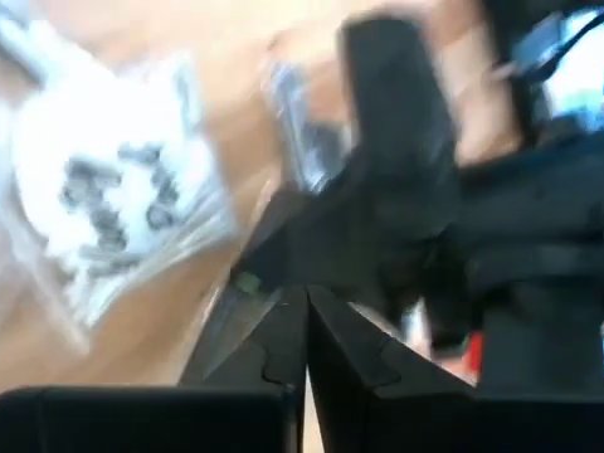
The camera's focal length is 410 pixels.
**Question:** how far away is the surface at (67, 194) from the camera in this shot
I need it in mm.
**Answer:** Approx. 152 millimeters.

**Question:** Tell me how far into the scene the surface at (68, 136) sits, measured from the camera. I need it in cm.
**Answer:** Approx. 15.4 centimeters.

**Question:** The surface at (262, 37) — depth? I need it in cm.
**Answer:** Approx. 22.7 centimeters.

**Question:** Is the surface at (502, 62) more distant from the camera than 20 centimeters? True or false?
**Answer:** True.

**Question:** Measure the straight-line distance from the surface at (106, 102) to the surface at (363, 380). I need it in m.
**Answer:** Approx. 0.156 meters.

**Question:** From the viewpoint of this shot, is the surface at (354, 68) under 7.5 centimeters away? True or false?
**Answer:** False.

